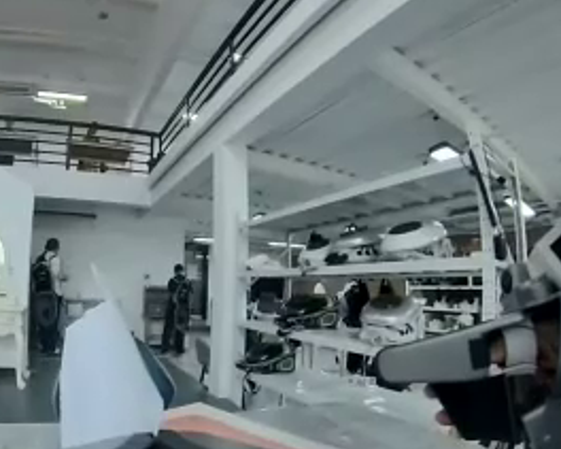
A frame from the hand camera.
Q: Which sits further from the lens, point 285,354 or point 158,18?
A: point 158,18
Q: At what distance from the camera does point 45,39 appear? Roughly is fine. Say it as you would aloud.
A: four hundred ninety-six centimetres
Q: Quick check: how far is point 351,441 from point 13,67? Roughly is fine. Say it as you would aloud.
A: eight hundred fifty-five centimetres
